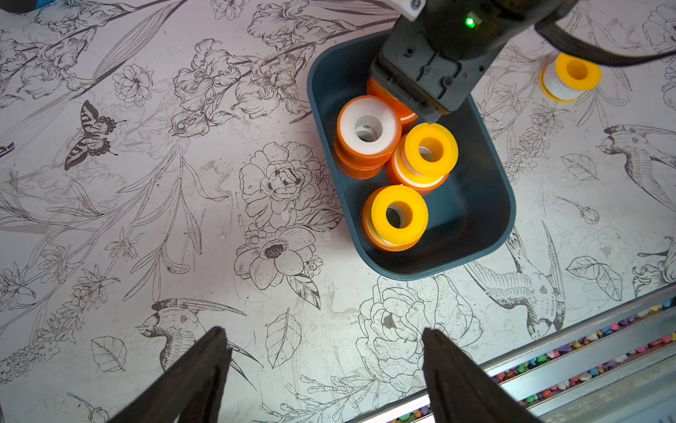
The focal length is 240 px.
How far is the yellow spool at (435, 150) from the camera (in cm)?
26.2
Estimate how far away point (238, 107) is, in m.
0.32
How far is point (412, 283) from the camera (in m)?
0.28
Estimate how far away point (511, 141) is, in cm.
31.2
